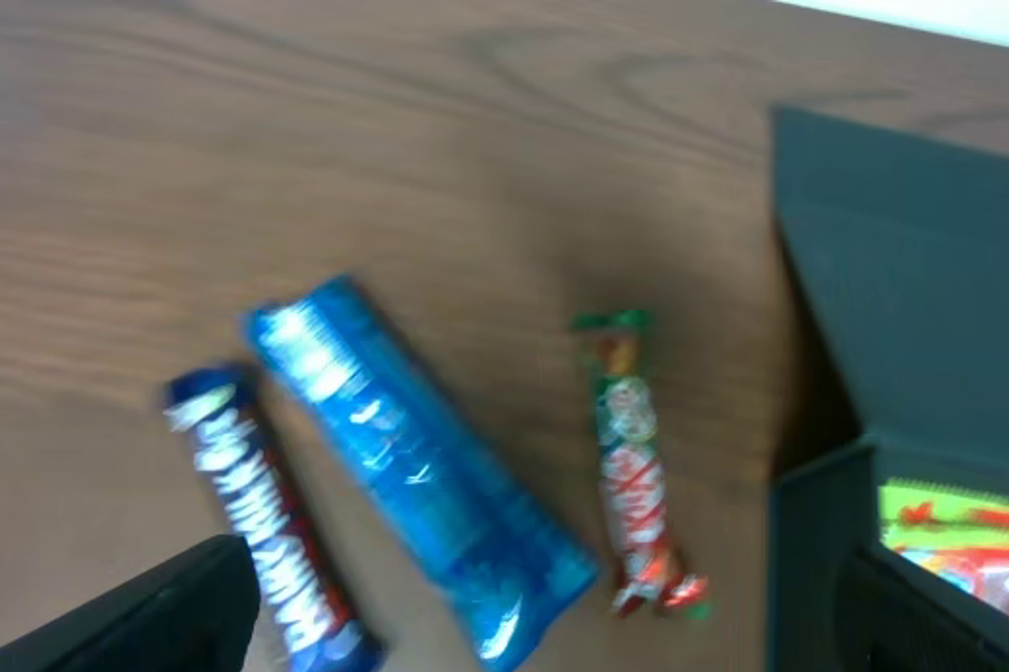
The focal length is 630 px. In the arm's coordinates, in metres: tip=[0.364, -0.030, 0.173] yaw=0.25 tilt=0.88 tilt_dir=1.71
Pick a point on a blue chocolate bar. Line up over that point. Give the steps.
Blue chocolate bar: at (510, 570)
Going straight down, the gripper lands at: (477, 605)
Offset right in the image ≈ 0.011 m
Offset up in the image ≈ 0.013 m
Image right, in the arm's axes = (cos(yaw), sin(yaw)) = (cos(0.25), sin(0.25)) = (0.969, 0.247)
Image up, in the arm's axes = (-sin(yaw), cos(yaw)) = (-0.247, 0.969)
Move = offset right · image right + offset up · image up = 0.011 · (0.969, 0.247) + 0.013 · (-0.247, 0.969) = (0.007, 0.015) m
Goal = tip + move = (0.364, -0.030) + (0.007, 0.015) = (0.371, -0.015) m
Length of the move = √(0.007² + 0.015²) = 0.017 m
Lined up already (within 0.02 m)? 0.017 < 0.02, so yes
